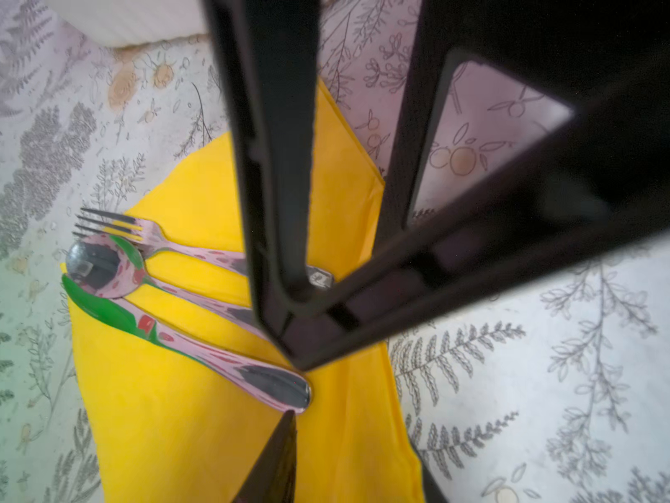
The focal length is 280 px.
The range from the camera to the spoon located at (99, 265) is 6.3 inches.
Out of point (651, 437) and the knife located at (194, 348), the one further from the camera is the knife located at (194, 348).
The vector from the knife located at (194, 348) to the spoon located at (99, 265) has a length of 2.9 inches.
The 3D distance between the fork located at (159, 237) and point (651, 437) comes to 9.2 inches.
